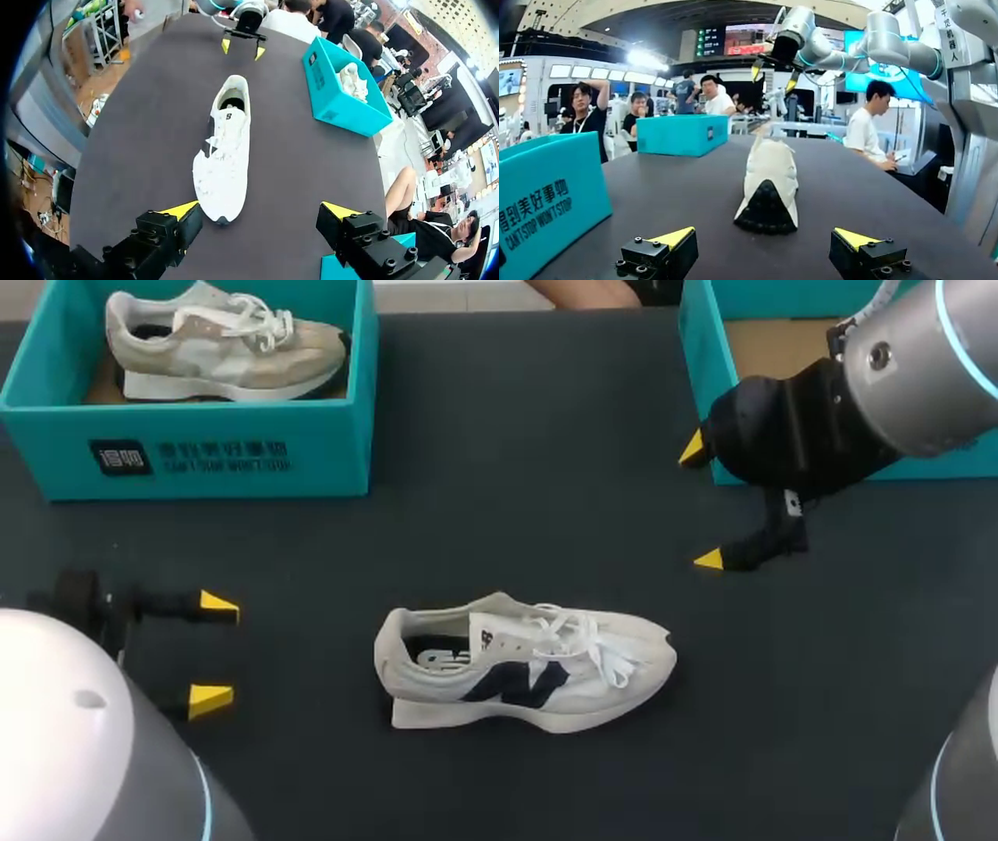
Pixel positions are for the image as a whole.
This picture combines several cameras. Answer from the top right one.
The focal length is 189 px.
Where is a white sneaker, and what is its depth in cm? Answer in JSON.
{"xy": [768, 182], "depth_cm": 23.1}
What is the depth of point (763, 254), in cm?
20.8
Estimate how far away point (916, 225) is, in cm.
24.2
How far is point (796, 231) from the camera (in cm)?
25.6
